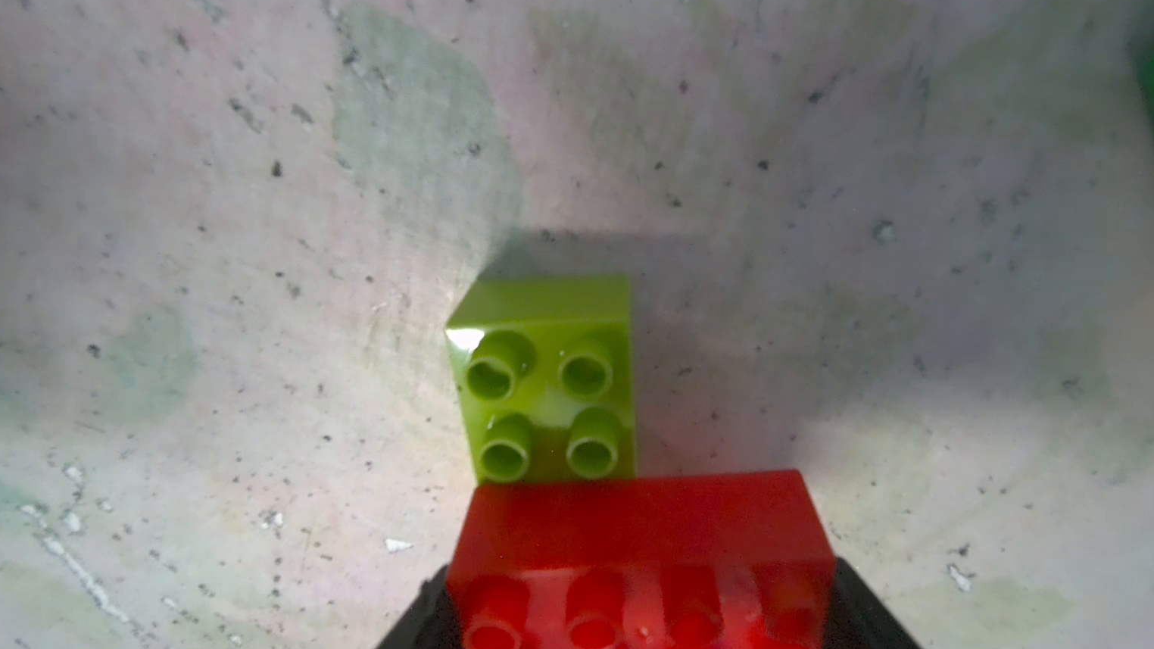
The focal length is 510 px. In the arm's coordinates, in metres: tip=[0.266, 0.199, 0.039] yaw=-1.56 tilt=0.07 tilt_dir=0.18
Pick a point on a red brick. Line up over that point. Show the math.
Red brick: pixel (643, 519)
Where the gripper would land: (633, 581)
Error right in the image ~ 0.001 m
Error up in the image ~ 0.018 m
Image right, in the arm's axes = (cos(yaw), sin(yaw)) = (cos(-1.56), sin(-1.56)) = (0.011, -1.000)
Image up, in the arm's axes = (-sin(yaw), cos(yaw)) = (1.000, 0.011)
Move = error right * image right + error up * image up = 0.001 * (0.011, -1.000) + 0.018 * (1.000, 0.011) = (0.018, -0.001) m
Goal = tip + move = (0.266, 0.199) + (0.018, -0.001) = (0.284, 0.198) m
Length of the move = sqrt(0.018**2 + (-0.001)**2) = 0.018 m
Lined up to begin with (within 0.02 m)? 0.018 < 0.02, so yes
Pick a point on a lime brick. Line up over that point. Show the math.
Lime brick: pixel (548, 369)
Where the gripper would land: (633, 581)
Error right in the image ~ -0.015 m
Error up in the image ~ 0.039 m
Image right, in the arm's axes = (cos(yaw), sin(yaw)) = (cos(-1.56), sin(-1.56)) = (0.011, -1.000)
Image up, in the arm's axes = (-sin(yaw), cos(yaw)) = (1.000, 0.011)
Move = error right * image right + error up * image up = -0.015 * (0.011, -1.000) + 0.039 * (1.000, 0.011) = (0.039, 0.015) m
Goal = tip + move = (0.266, 0.199) + (0.039, 0.015) = (0.305, 0.214) m
Length of the move = sqrt(0.039**2 + 0.015**2) = 0.042 m
Lined up to begin with (within 0.02 m)? 0.042 >= 0.02, so no
